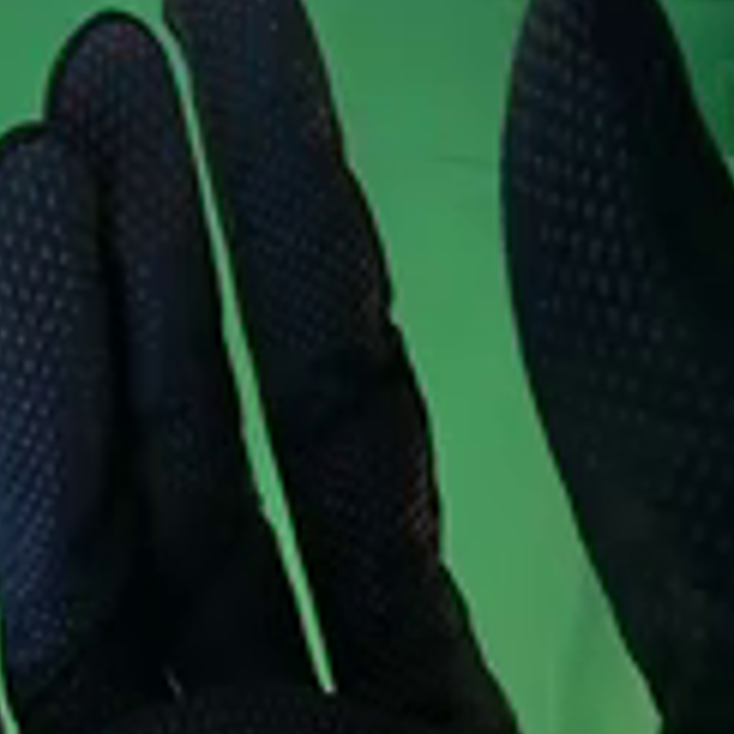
Query: From the camera, how far is the spot at pixel (412, 159) in cm?
Result: 94.8cm
Query: How far is the spot at pixel (622, 700) from me, looking through this camera in cm?
Result: 127.9cm
Query: From where the camera stands, is the spot at pixel (412, 279) or the spot at pixel (532, 664) closer?
Result: the spot at pixel (412, 279)
Query: What's the depth of the spot at pixel (484, 436) in this frame in cm?
Result: 105.9cm
